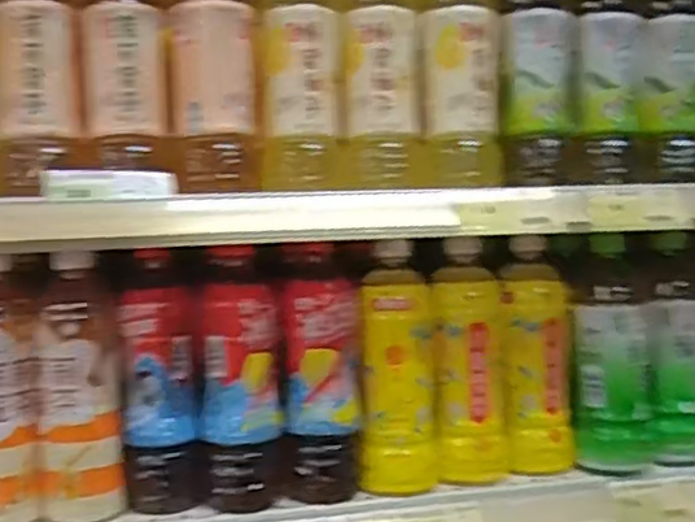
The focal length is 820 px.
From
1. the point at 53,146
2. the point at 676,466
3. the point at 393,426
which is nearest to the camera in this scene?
the point at 53,146

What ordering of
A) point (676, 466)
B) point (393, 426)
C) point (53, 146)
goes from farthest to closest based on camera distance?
point (676, 466) → point (393, 426) → point (53, 146)

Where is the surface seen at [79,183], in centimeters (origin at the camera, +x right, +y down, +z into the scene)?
(-19.6, -5.6, 59.1)

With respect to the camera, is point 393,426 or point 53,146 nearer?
point 53,146

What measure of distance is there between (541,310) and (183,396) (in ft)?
1.025

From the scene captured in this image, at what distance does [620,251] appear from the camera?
0.725 metres

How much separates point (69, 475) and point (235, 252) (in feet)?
0.696

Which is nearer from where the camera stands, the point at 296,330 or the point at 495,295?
the point at 296,330

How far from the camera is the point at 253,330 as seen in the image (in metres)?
0.628

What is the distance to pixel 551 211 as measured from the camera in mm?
644

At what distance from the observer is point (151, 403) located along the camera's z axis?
0.636 metres

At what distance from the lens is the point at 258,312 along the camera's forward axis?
2.074ft

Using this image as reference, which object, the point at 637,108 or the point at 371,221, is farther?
the point at 637,108

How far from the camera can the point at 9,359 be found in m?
0.594

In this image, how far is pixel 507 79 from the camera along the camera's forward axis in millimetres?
688

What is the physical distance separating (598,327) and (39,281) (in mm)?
460

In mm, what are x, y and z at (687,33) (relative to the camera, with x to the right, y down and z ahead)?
(297, -199, 739)

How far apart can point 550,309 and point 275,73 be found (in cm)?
30.6

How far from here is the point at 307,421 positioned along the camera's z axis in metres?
0.656

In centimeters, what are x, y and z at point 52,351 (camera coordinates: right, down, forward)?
(-22.3, 6.8, 61.2)

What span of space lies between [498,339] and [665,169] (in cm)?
20.9

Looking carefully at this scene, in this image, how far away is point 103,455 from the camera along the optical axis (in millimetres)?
627

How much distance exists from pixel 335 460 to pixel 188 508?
121 mm
